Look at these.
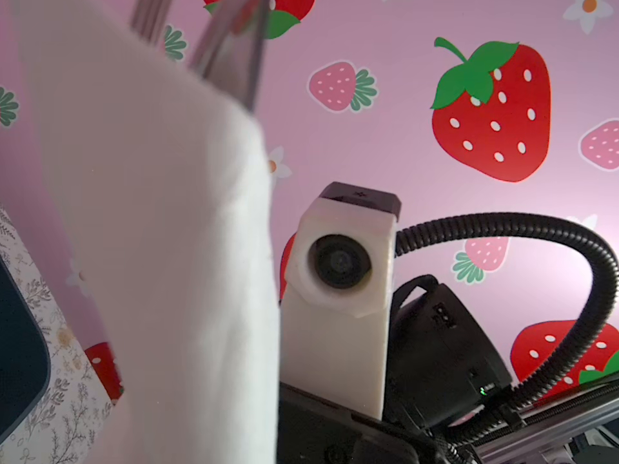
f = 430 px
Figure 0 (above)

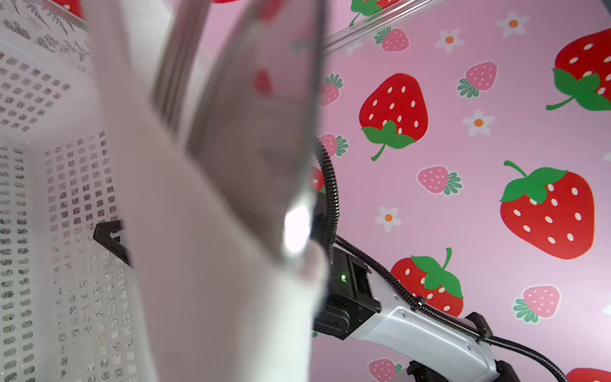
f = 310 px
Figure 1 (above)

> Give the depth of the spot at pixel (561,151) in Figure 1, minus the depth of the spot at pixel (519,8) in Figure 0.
13.0 centimetres
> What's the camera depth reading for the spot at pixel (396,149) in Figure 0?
67.2 centimetres
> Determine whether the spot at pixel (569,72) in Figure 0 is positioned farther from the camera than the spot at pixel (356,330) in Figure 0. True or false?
true
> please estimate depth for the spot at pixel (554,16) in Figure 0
66.3 centimetres
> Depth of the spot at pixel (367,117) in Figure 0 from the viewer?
65.8 centimetres
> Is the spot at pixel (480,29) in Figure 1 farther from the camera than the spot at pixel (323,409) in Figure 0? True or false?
true
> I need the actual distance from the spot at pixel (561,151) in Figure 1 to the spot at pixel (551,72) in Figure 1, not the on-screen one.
17.0 centimetres
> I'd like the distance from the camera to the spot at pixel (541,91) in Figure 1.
79.3 centimetres
